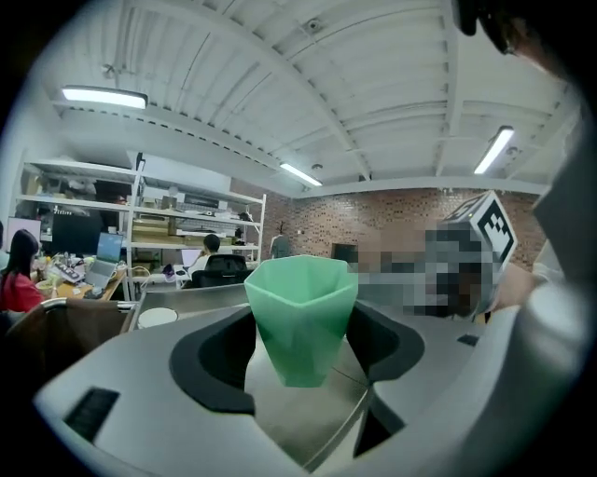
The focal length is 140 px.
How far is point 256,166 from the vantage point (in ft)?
9.468

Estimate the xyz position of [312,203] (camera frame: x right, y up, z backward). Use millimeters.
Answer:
(329, 932, -3965)

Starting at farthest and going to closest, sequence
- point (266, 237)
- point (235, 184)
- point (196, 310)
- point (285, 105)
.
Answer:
point (235, 184) → point (266, 237) → point (285, 105) → point (196, 310)

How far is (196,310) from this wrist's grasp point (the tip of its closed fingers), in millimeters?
415

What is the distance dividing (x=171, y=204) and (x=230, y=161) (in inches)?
59.62

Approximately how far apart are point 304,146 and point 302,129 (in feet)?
1.489

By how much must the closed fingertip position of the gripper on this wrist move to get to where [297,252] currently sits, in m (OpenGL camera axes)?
(-0.113, -0.466, -4.098)

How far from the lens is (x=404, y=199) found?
2.554m

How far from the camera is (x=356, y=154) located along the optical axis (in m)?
2.120

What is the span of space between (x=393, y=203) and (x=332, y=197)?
150.3 cm

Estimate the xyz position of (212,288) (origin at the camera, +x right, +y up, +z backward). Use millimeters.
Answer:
(-265, -158, -366)

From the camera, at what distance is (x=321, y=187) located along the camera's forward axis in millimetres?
3712

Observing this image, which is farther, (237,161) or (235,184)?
(235,184)

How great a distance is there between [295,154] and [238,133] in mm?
1115

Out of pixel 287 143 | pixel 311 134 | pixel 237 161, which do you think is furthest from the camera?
pixel 237 161

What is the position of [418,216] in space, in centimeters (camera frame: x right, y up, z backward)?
(241.5, 39.6, -237.2)

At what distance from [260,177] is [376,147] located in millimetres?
2458

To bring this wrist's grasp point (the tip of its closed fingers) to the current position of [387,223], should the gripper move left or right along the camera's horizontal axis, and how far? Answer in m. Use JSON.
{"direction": "right", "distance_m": 1.881}

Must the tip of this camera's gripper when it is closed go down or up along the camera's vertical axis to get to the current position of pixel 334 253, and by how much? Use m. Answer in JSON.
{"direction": "down", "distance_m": 0.338}

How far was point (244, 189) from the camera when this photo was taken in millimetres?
5395

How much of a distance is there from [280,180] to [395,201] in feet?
9.169

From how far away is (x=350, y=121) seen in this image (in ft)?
5.078

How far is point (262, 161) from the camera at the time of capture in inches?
98.63

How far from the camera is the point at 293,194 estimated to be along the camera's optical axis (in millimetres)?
3992

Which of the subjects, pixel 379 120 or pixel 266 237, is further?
pixel 266 237

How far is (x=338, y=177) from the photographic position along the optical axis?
3.419 metres
